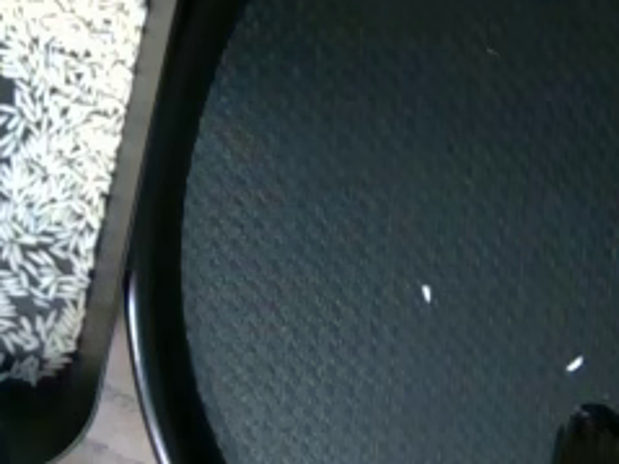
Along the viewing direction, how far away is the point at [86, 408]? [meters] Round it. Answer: 0.25 m
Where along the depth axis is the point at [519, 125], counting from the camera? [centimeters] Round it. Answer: 27 cm
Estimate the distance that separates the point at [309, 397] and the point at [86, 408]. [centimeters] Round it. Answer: 7 cm
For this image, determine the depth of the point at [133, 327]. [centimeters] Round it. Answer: 25 cm
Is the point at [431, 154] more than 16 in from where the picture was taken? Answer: No
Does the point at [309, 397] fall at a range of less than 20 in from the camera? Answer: Yes
